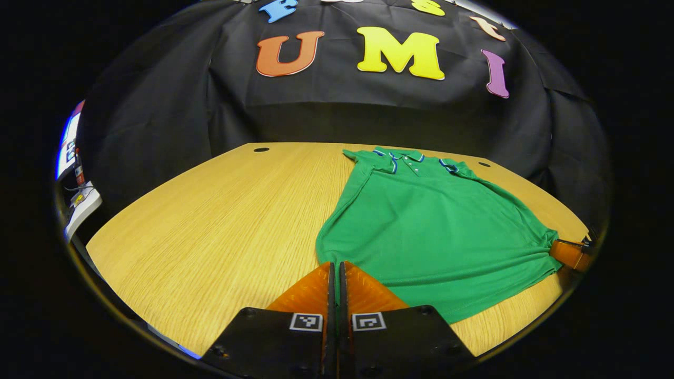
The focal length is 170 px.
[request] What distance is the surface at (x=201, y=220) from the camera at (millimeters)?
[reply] About 195 millimeters
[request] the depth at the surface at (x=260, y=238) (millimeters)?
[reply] About 183 millimeters
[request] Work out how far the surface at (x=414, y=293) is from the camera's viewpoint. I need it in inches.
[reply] About 4.6 inches
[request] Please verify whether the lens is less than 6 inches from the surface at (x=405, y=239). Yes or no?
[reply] No
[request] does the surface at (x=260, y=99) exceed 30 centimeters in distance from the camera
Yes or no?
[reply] Yes
